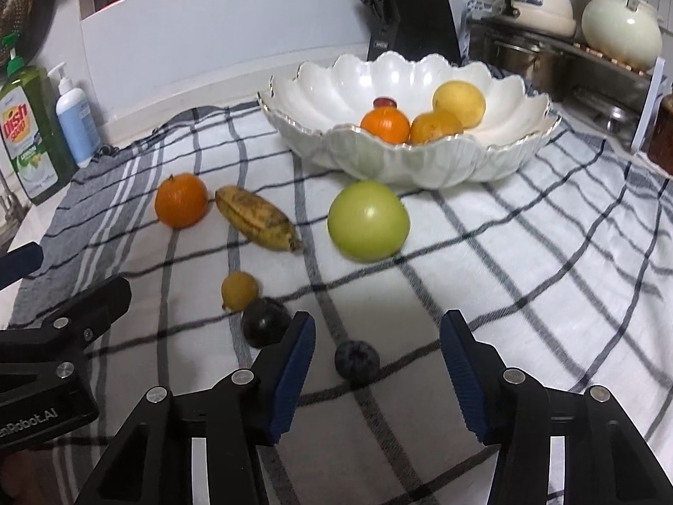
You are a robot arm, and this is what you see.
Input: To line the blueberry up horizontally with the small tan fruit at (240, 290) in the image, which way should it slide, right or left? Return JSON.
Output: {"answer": "left"}
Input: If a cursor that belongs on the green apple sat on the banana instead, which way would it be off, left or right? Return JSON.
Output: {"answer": "left"}
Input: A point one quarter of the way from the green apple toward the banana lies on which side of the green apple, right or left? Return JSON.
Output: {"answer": "left"}
